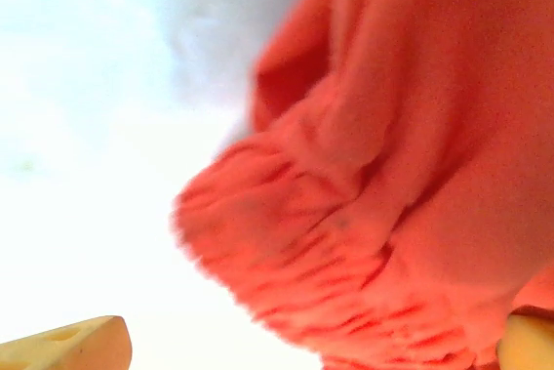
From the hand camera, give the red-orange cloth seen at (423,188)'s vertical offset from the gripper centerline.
up: 0.03 m
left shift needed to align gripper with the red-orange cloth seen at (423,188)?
nope
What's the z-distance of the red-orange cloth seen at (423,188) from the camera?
0.09 m
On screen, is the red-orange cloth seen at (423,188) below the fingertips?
nope
